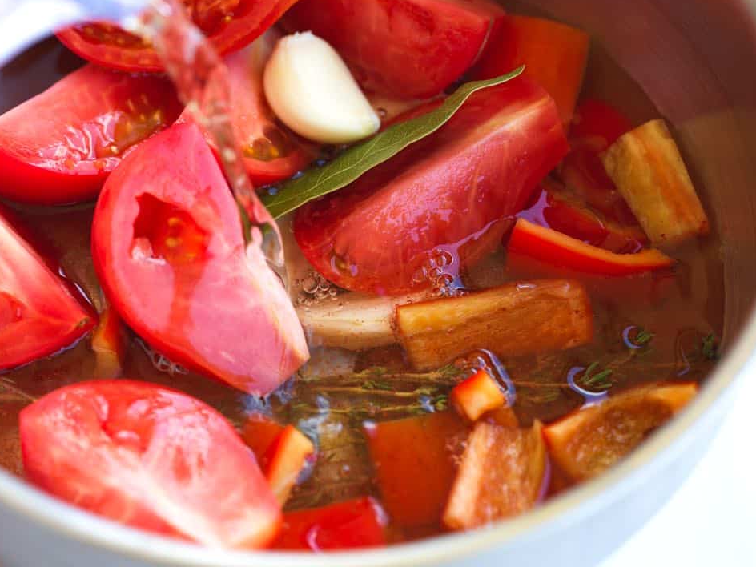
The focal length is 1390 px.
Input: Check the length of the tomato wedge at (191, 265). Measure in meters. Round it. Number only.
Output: 0.06
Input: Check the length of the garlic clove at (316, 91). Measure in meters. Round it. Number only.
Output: 0.03
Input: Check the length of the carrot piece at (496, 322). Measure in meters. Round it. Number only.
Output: 0.04
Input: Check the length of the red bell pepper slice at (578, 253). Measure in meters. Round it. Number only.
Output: 0.04
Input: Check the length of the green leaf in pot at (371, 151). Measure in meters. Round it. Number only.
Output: 0.07
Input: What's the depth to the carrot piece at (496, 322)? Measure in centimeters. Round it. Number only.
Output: 30
